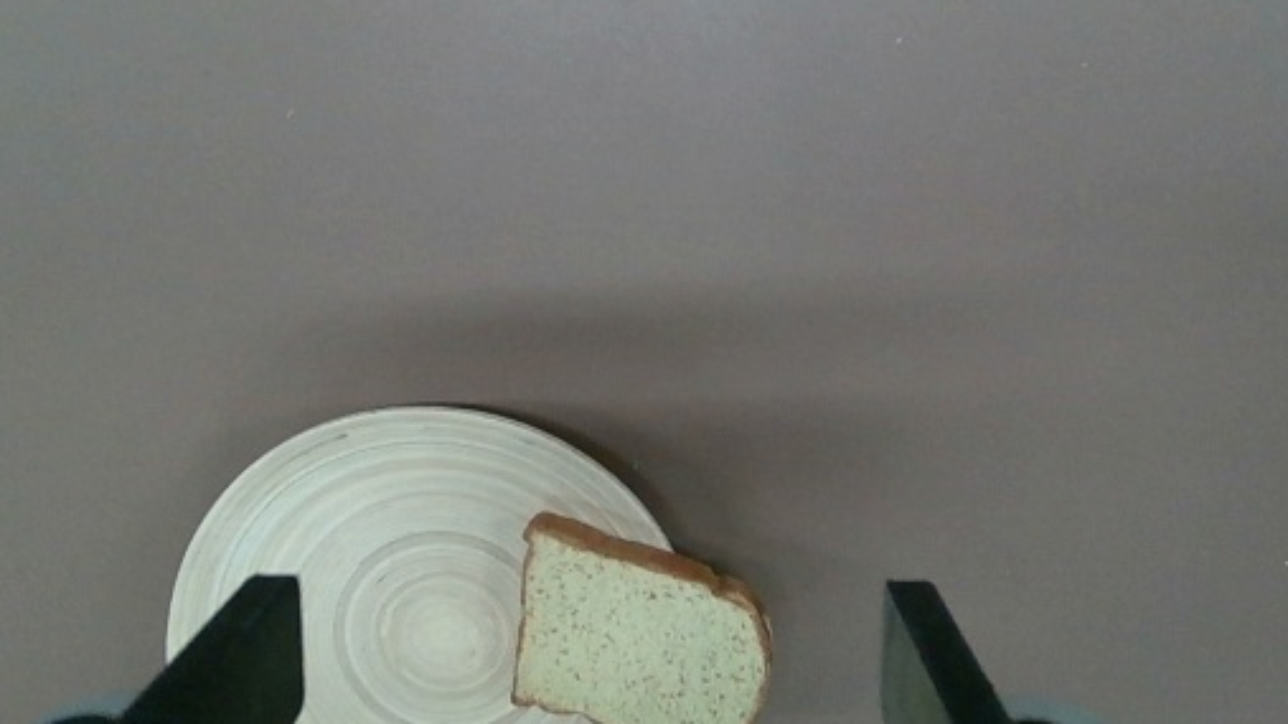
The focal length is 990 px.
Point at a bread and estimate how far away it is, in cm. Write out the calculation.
Position in the image: (641, 641)
Edges: (524, 605), (767, 680)
Span in pixels = √((767 − 524)² + (680 − 605)²) = 254 px
Actual span ≈ 13.9 cm
Depth = focal length × actual span ÷ span in pixels = 990 × 13.9 ÷ 254 = 54.2 cm
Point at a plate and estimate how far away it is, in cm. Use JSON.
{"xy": [400, 509], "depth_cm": 56.2}
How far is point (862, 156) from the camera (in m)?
0.55
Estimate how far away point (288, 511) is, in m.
0.55
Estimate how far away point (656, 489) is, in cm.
57.5
